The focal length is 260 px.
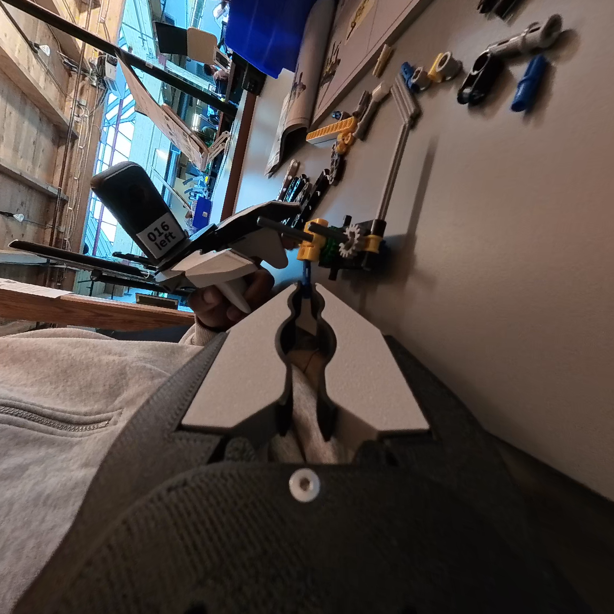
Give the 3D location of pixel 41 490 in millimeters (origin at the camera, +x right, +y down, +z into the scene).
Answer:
(-156, 108, 152)

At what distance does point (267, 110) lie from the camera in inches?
22.80

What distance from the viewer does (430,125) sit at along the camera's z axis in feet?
0.412

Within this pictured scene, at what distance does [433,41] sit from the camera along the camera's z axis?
0.134m

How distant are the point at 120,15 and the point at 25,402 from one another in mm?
7791

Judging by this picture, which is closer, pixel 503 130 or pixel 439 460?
pixel 439 460

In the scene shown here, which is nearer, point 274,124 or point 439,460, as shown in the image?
point 439,460

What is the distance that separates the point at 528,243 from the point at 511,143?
0.128ft

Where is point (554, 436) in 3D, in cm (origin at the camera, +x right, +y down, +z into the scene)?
(6.4, 3.3, 6.7)

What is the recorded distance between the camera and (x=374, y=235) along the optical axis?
4.93 inches

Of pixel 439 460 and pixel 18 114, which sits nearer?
pixel 439 460

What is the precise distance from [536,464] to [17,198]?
6409 mm

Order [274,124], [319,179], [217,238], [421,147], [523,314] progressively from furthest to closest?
[274,124], [217,238], [319,179], [421,147], [523,314]

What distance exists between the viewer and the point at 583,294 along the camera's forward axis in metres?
0.067

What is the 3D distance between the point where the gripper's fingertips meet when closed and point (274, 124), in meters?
0.457

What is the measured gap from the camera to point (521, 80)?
0.085 metres

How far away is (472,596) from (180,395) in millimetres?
71

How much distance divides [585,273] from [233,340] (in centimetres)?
10.3

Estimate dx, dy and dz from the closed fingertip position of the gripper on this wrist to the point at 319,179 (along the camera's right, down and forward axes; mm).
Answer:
(11, -94, 66)

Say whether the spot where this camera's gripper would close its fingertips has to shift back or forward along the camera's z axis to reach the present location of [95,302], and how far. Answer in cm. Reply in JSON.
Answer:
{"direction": "forward", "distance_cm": 151.5}

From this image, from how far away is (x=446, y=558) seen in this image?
4.1 cm

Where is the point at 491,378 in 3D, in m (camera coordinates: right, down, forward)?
(0.059, 0.023, 0.082)

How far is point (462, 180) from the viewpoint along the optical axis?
10.5 cm

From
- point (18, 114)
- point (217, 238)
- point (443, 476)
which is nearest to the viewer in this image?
point (443, 476)

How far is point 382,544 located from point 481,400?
2.40 inches

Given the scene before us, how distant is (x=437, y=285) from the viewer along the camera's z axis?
0.349ft

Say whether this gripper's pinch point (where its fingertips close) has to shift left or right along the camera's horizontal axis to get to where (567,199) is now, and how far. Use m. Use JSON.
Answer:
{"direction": "right", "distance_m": 0.074}
